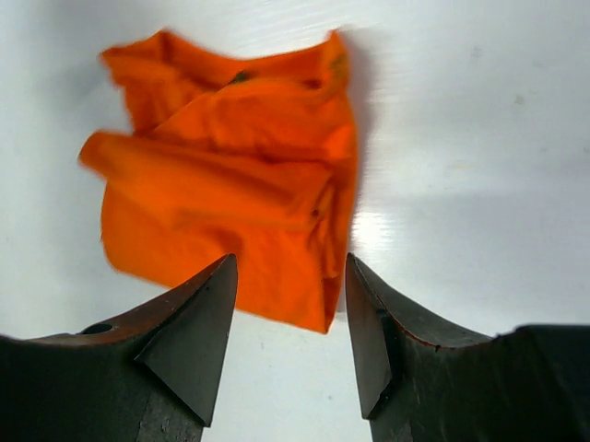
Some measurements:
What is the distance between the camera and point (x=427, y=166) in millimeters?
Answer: I'd estimate 223 millimeters.
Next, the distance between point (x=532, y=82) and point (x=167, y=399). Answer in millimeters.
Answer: About 218 millimeters apart.
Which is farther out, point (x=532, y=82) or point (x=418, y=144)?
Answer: Point (x=418, y=144) is deeper.
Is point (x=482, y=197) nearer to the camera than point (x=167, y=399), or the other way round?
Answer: Point (x=167, y=399) is nearer.
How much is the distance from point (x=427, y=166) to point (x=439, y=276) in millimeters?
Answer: They're about 75 millimeters apart.
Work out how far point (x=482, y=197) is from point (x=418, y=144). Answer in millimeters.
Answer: Estimated: 50 millimeters.
